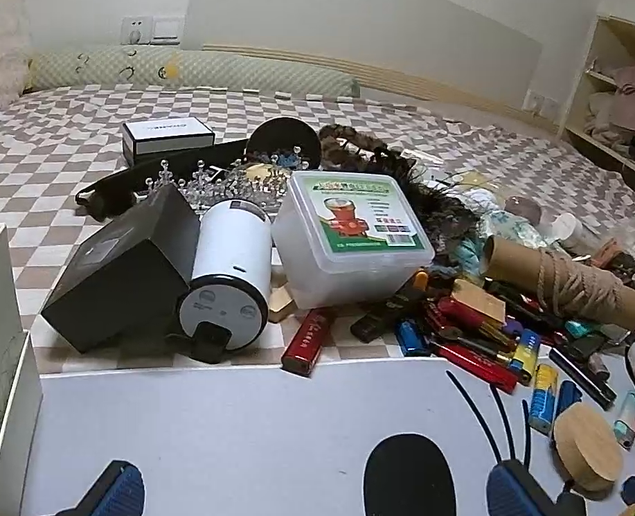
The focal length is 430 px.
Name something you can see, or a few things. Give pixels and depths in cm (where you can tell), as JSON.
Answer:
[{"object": "white board", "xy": [246, 424], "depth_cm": 23.3}, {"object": "lighters", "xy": [467, 347], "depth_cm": 32.7}, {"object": "clear plastic box", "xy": [351, 230]}, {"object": "round wooden lid", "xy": [589, 440], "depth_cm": 22.9}, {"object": "white bottle", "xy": [226, 279], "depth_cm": 26.1}, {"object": "black box", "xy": [122, 279], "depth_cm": 23.9}]

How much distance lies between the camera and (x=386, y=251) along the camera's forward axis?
0.302 metres

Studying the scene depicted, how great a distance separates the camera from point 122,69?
935 mm

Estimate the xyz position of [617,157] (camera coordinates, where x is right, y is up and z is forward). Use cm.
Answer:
(105.8, 42.1, 122.8)

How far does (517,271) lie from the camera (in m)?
0.367

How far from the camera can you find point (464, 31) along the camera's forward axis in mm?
1207

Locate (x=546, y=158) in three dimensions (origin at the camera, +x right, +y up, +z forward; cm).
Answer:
(66.2, 32.0, 110.3)

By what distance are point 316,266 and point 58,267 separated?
242mm

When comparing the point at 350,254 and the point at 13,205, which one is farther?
the point at 13,205

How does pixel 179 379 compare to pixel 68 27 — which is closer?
pixel 179 379

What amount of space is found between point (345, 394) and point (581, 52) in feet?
5.639

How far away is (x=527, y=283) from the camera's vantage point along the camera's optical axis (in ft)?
1.211

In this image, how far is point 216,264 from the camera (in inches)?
10.71

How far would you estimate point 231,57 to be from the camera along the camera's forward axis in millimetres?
1043

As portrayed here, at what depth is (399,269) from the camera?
1.022 feet

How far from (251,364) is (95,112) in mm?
727

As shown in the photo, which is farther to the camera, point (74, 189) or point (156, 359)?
point (74, 189)

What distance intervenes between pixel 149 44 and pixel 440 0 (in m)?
0.866
